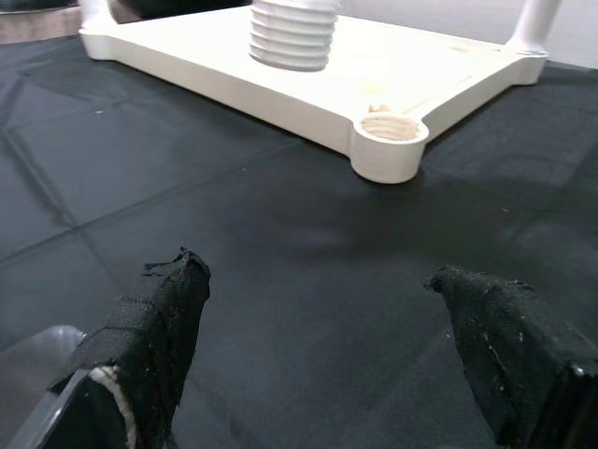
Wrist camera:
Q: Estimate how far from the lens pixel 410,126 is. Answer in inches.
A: 11.9 in
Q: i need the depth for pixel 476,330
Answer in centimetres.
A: 8.4 cm
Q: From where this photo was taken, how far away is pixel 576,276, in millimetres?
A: 208 mm
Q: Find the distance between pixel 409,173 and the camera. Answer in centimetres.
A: 28.4 cm
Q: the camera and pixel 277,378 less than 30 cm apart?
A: yep
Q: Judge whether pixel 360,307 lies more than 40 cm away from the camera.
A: nope
